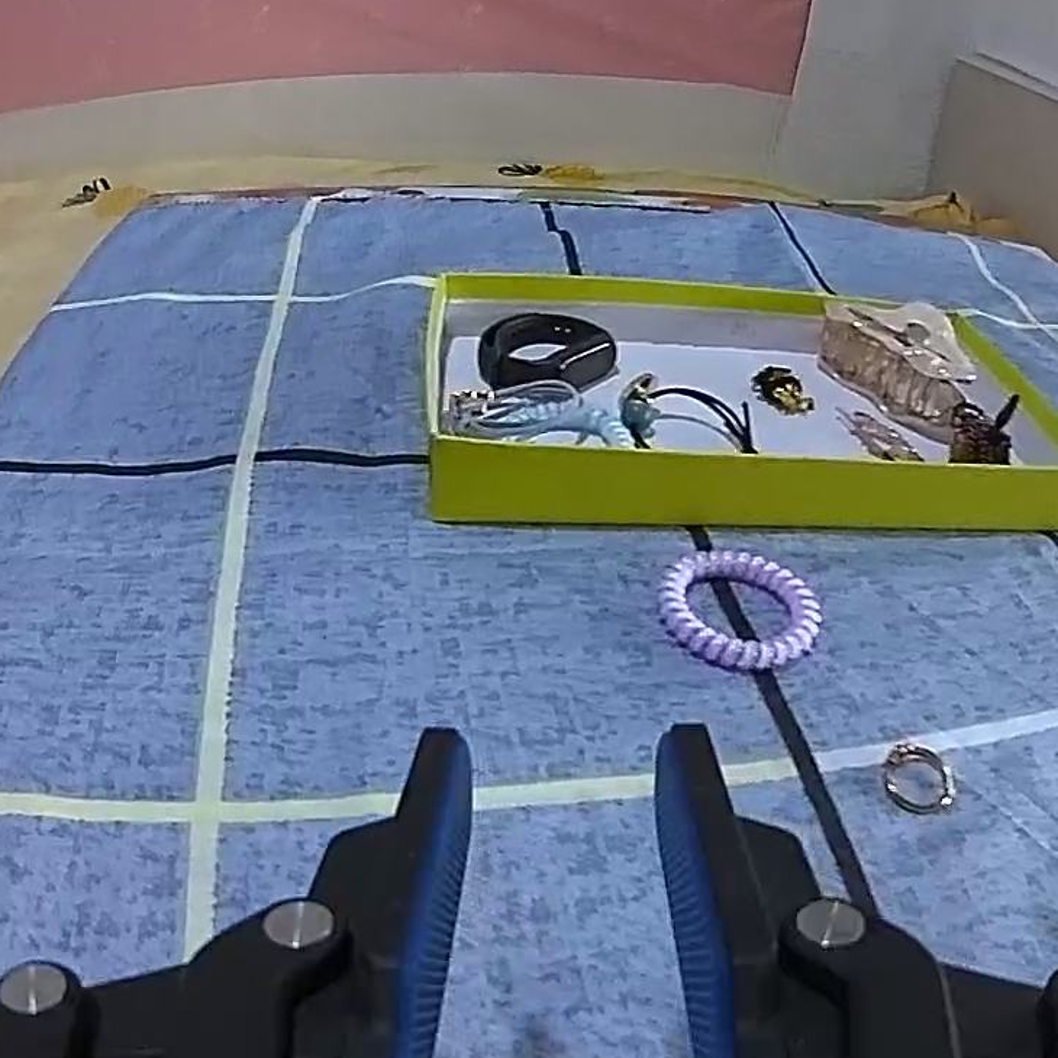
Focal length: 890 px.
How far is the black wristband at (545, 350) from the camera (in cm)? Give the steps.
Real size ≈ 6.1 cm
Edge pixels: (478, 350), (615, 350)
Apparent size = 615 - 478 = 137 px
Distance = focal length · real size / apparent size = 890 · 6.1 / 137 = 39.6 cm
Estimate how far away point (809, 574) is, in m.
0.304
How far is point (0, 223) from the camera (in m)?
1.180
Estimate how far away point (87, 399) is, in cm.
35.2
